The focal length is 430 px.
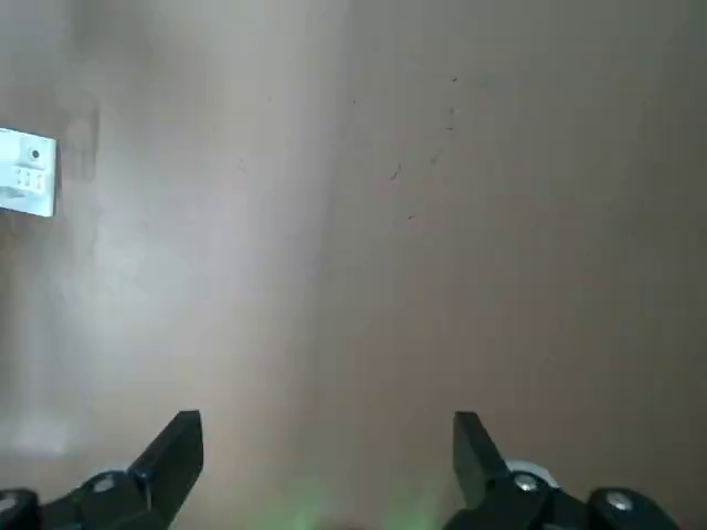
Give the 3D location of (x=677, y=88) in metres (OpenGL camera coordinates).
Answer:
(0.385, 0.213, -0.506)

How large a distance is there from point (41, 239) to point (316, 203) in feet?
1.214

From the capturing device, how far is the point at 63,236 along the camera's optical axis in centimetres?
56.2

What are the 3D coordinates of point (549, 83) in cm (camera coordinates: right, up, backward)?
(23.2, 22.0, -50.7)

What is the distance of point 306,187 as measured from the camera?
0.541m

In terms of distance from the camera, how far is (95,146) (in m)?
0.533

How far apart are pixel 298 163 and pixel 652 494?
710 millimetres

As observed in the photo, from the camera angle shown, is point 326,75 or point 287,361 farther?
point 287,361

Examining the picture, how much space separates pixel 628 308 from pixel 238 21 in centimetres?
61.6

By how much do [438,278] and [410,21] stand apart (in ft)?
1.029

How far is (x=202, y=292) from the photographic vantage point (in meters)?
0.577

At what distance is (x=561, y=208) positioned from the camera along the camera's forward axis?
0.542 metres

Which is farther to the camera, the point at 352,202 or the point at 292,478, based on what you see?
the point at 292,478

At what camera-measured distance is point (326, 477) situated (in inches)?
25.39

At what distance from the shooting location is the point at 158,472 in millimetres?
108

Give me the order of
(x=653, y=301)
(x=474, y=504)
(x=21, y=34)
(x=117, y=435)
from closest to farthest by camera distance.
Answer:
(x=474, y=504) < (x=21, y=34) < (x=653, y=301) < (x=117, y=435)

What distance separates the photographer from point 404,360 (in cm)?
59.6
